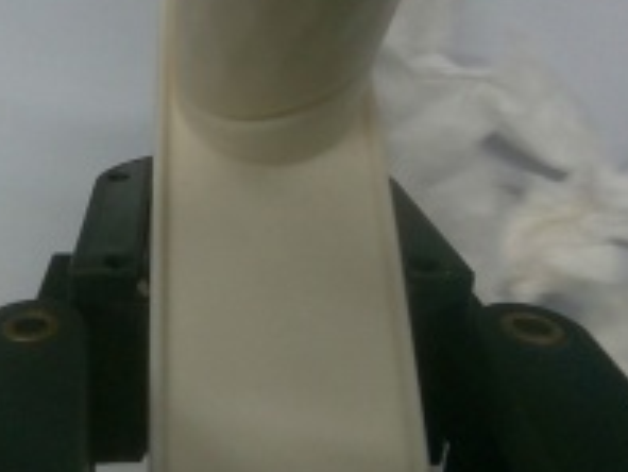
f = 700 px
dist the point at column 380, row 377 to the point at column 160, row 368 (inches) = 0.9
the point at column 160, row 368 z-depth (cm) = 7.2
